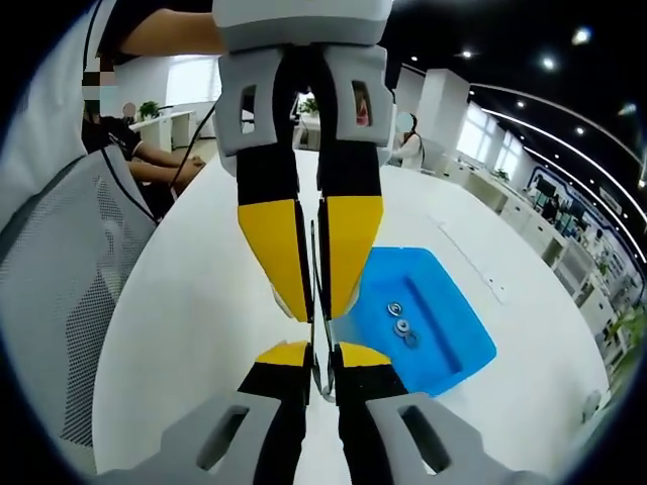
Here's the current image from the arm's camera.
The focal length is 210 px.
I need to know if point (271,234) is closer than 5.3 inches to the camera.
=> Yes
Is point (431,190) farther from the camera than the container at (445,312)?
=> Yes
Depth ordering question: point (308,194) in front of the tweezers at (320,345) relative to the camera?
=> No
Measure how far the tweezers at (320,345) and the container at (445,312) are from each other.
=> 0.149 metres
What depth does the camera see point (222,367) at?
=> 0.147 metres
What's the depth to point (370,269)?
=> 0.248 metres
